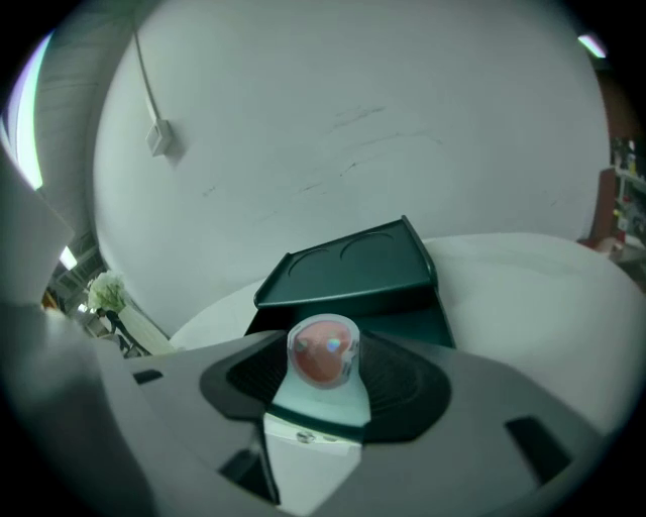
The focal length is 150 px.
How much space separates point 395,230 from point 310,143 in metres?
0.241

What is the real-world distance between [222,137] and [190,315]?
44.54 inches

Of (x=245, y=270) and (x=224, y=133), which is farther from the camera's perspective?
(x=245, y=270)

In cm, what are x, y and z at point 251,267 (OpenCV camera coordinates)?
(-22.9, 3.3, 46.7)

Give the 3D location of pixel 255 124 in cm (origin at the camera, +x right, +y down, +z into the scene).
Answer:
(-14.5, -29.0, 25.4)

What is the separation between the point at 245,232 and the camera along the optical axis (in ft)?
1.321

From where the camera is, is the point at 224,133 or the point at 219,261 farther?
the point at 219,261

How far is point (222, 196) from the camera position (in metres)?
0.354

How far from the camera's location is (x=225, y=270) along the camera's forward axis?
49.8 cm

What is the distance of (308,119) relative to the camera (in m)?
0.242

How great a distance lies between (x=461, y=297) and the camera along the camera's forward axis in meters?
0.151

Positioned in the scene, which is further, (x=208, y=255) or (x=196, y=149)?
(x=208, y=255)

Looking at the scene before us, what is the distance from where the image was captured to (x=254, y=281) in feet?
1.630

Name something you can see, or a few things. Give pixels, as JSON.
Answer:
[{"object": "small round pink makeup pot", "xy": [324, 351]}]

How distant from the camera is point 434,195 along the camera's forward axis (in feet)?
0.906

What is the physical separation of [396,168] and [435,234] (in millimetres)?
185

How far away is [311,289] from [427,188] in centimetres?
31.6

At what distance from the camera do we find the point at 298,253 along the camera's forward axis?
0.996 ft
